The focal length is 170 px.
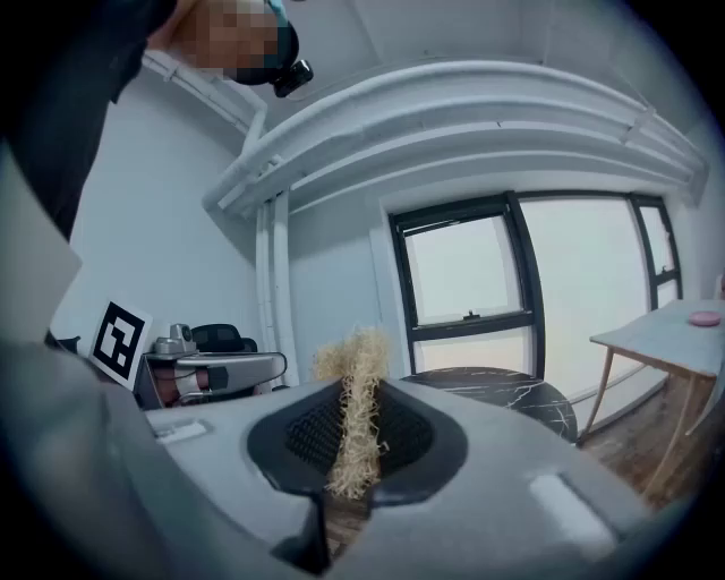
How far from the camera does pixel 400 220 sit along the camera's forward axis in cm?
120.7

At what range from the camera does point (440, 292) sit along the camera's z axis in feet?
3.85

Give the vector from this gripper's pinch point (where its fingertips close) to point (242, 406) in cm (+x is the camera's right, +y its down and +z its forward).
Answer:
(-4.2, -0.5, -5.4)

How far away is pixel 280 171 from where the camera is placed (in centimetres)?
84.6

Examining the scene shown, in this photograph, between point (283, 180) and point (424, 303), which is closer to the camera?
point (283, 180)

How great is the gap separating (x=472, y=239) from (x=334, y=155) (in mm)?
1058

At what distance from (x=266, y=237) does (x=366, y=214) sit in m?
0.67

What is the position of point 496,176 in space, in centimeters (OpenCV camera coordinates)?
(80.7, -68.2, 75.7)

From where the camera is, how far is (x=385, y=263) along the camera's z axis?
0.95 m

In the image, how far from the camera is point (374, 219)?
3.227 ft

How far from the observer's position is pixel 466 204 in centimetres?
103.8

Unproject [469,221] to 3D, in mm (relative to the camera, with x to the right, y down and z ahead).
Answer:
(762, -484, 1056)

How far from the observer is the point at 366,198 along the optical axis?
3.295 feet

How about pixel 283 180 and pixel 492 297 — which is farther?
pixel 492 297

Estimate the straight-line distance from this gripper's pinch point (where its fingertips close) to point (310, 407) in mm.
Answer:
41

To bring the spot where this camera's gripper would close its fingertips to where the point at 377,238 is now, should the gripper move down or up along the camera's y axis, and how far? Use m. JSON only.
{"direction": "up", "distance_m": 0.350}

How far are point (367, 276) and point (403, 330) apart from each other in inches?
15.76

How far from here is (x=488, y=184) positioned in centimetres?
84.6

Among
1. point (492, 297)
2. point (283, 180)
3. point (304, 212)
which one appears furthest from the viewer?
point (304, 212)

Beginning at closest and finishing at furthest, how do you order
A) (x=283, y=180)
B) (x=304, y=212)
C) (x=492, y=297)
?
(x=283, y=180), (x=492, y=297), (x=304, y=212)

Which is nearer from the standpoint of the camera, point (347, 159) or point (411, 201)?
point (347, 159)

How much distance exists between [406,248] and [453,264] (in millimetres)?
365

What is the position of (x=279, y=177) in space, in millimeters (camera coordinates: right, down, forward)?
(-506, -680, 867)

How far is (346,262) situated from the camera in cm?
104.6

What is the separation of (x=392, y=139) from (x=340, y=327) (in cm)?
111.1

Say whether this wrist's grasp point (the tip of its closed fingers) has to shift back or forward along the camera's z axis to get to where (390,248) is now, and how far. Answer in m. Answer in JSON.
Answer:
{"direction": "forward", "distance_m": 0.908}

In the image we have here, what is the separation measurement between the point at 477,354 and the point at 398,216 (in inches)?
45.64
